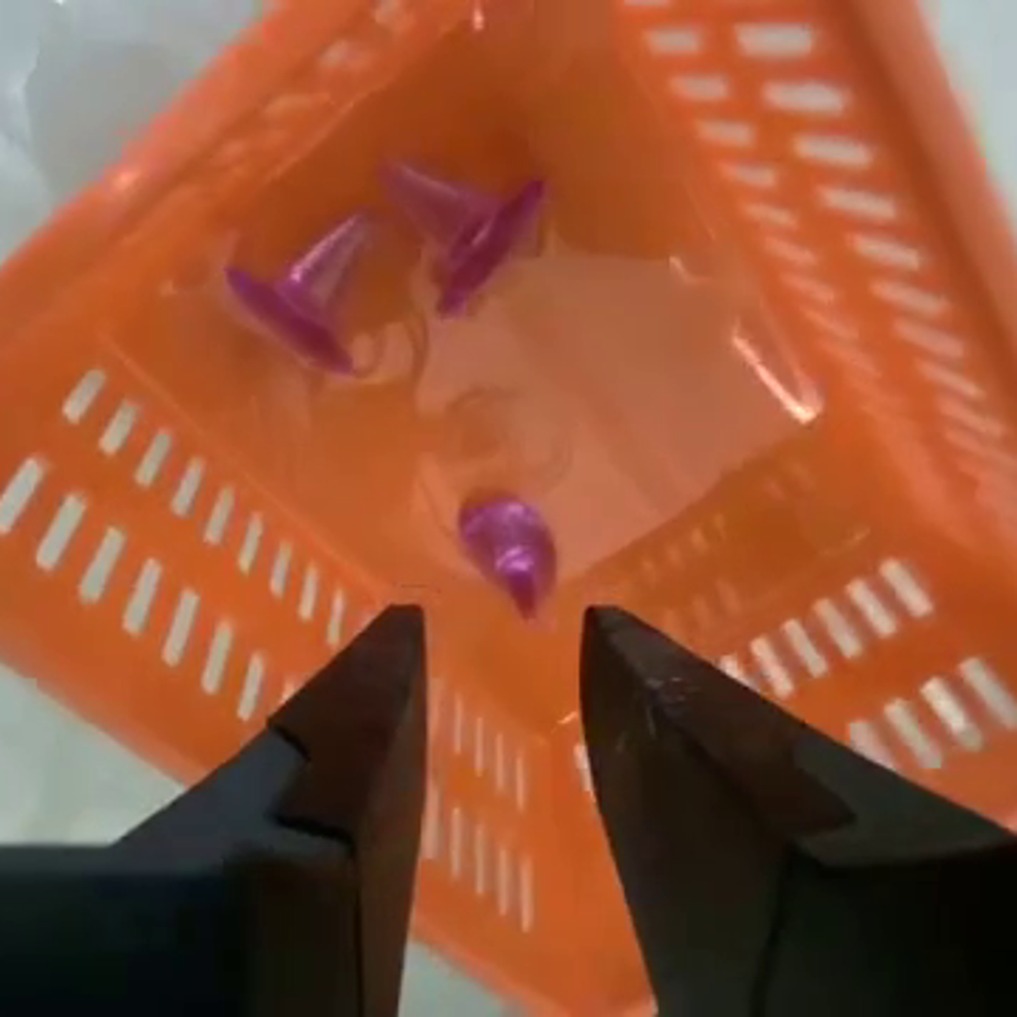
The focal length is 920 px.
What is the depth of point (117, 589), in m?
0.12
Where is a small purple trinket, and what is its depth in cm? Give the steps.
Pixel: (509, 540)
Edge pixels: (487, 571), (543, 519)
Apparent span = √((543 − 487)² + (571 − 519)²) = 76 px
True span ≈ 1.4 cm
Distance from the camera = focal length × true span / apparent span = 920 × 1.4 / 76 = 16.9 cm
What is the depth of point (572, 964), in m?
0.16
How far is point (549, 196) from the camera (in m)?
0.14
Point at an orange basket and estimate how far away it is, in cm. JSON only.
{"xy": [755, 379], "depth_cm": 15.8}
